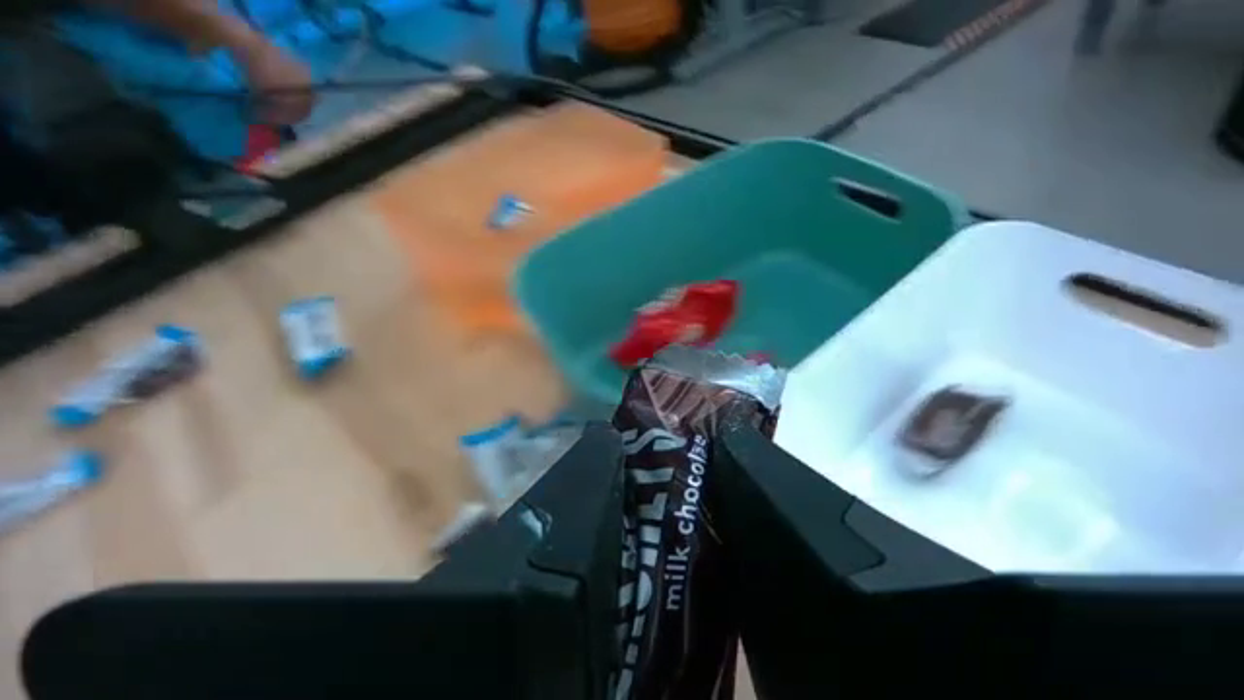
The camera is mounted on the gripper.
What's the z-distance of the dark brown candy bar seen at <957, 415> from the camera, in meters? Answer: 0.298 m
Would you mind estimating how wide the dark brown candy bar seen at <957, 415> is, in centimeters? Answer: 2.8 cm
